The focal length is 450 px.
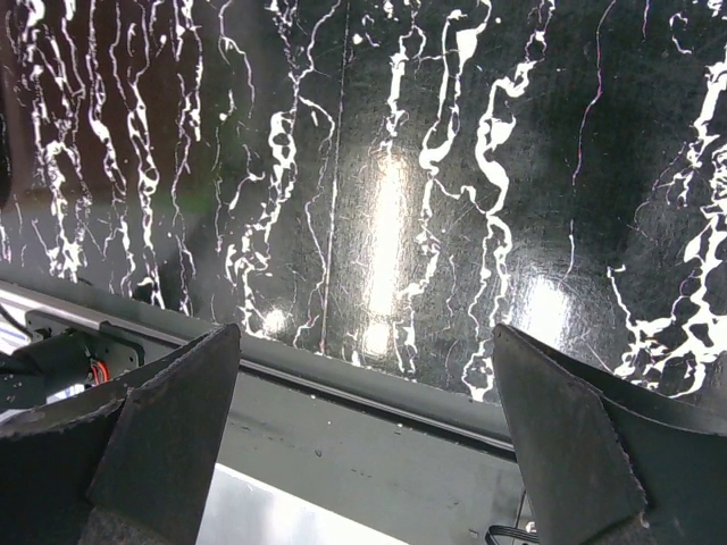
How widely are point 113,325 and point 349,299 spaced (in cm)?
31.5

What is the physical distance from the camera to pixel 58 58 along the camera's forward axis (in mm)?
443

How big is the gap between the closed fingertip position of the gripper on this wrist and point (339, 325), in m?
0.236

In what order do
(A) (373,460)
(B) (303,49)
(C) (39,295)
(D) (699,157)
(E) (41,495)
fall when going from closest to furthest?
(E) (41,495)
(D) (699,157)
(B) (303,49)
(A) (373,460)
(C) (39,295)

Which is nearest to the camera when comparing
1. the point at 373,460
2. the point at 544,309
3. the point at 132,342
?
the point at 544,309

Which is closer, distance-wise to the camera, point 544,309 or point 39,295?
point 544,309

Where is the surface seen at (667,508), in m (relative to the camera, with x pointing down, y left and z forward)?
(0.033, -0.043, 0.063)

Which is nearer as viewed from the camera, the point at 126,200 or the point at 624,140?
the point at 624,140

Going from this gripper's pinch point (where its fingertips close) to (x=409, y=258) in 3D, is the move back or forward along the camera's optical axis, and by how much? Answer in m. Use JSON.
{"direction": "forward", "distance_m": 0.193}

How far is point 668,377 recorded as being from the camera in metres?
0.289

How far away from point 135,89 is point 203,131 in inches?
3.46

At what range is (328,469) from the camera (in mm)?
420

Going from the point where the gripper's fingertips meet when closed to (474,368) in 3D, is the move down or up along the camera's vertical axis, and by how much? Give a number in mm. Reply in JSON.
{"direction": "down", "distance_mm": 51}

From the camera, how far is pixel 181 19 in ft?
1.231

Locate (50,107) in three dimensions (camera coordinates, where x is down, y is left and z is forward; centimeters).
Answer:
(-18.0, 33.5, 46.4)

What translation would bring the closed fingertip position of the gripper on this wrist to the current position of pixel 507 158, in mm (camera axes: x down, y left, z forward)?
(-99, -95, 149)

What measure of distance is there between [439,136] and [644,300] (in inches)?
6.85

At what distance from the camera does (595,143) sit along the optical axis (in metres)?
0.275

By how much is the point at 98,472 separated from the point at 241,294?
0.355 m

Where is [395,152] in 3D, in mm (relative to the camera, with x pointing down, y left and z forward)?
(-92, -20, 328)

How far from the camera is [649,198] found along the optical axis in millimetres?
271

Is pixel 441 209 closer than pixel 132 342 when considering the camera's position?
Yes

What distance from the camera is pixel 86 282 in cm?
50.6

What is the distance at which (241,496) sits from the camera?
48.3 cm

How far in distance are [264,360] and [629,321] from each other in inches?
12.31

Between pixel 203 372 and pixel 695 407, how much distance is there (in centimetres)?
30.9

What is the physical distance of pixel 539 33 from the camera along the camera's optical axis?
0.899 ft
